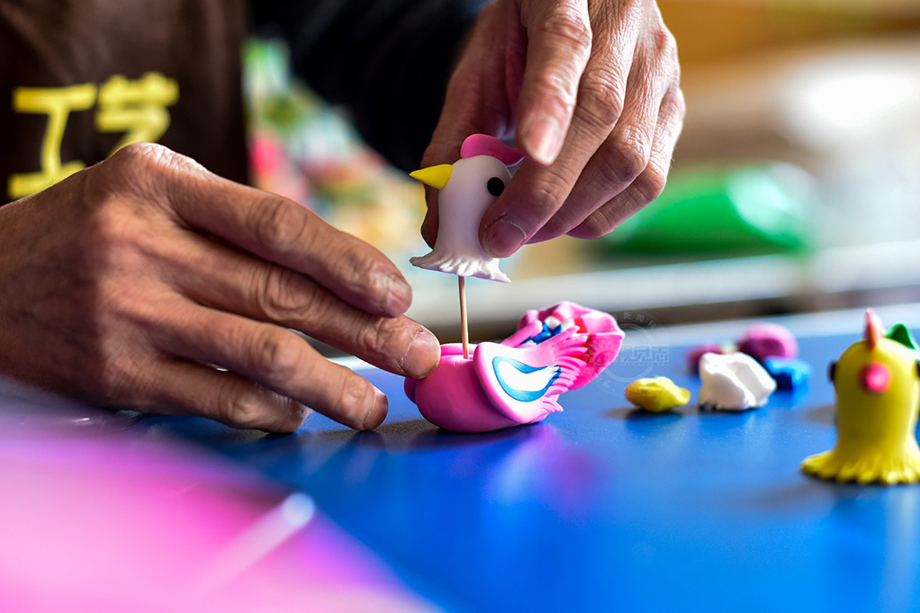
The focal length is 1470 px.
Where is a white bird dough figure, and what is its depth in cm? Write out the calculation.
Pixel: (467, 206)
Endpoints: (452, 273), (482, 134)
Size in pixels = sqrt((482 - 452)**2 + (273 - 134)**2) = 142 px
Physical size ~ 4.5 cm
Distance = focal length * physical size / size in pixels = 1470 * 4.5 / 142 = 46.6 cm
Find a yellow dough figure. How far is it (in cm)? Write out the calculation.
Pixel: (877, 415)
Endpoints: (872, 482), (877, 318)
Size in pixels = sqrt((877 - 872)**2 + (482 - 318)**2) = 164 px
Physical size ~ 4.6 cm
Distance = focal length * physical size / size in pixels = 1470 * 4.6 / 164 = 41.2 cm
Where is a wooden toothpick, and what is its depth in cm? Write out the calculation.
Pixel: (464, 315)
Endpoints: (462, 276), (466, 357)
Size in pixels = sqrt((466 - 462)**2 + (357 - 276)**2) = 81 px
Physical size ~ 2.6 cm
Distance = focal length * physical size / size in pixels = 1470 * 2.6 / 81 = 47.2 cm
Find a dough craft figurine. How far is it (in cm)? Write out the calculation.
Pixel: (518, 371)
Endpoints: (420, 412), (619, 328)
Size in pixels = sqrt((619 - 420)**2 + (412 - 328)**2) = 216 px
Physical size ~ 7.0 cm
Distance = focal length * physical size / size in pixels = 1470 * 7.0 / 216 = 47.6 cm
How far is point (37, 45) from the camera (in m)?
0.63
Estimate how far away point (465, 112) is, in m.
0.53
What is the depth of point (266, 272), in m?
0.45
